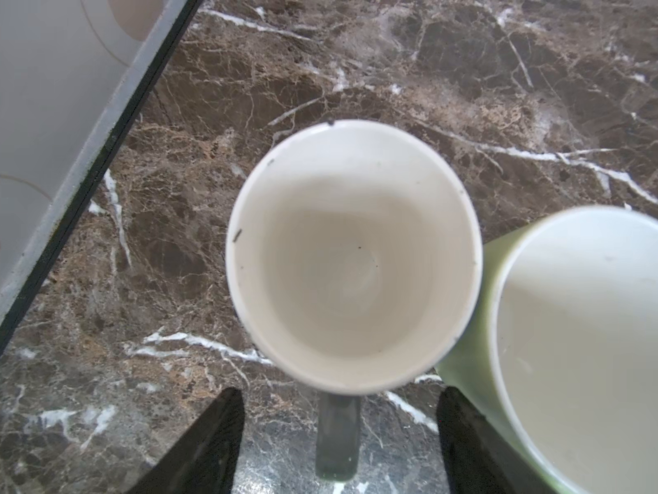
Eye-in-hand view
farther one between the patterned wall panel at (13, 128) and the point at (603, 351) - the patterned wall panel at (13, 128)
farther one between the point at (105, 283) and the point at (588, 235) - the point at (105, 283)
farther one between the point at (201, 360) and the point at (265, 61) - the point at (265, 61)
